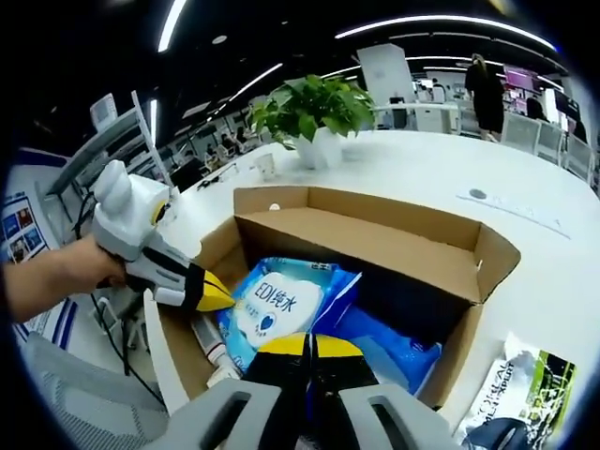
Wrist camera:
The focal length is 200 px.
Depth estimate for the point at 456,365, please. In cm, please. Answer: 6.1 cm from the camera.
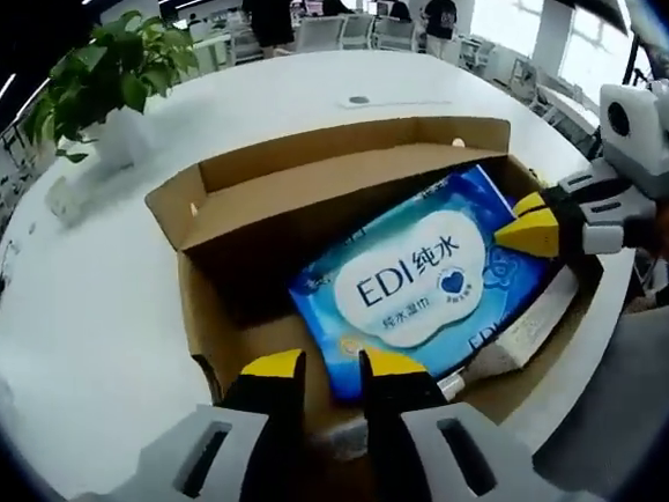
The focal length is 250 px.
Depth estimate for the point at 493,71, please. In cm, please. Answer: 294.0 cm from the camera.
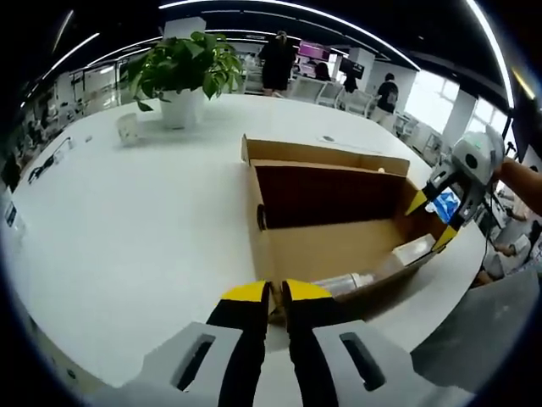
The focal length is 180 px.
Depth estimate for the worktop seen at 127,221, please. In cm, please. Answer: 20.6 cm from the camera.
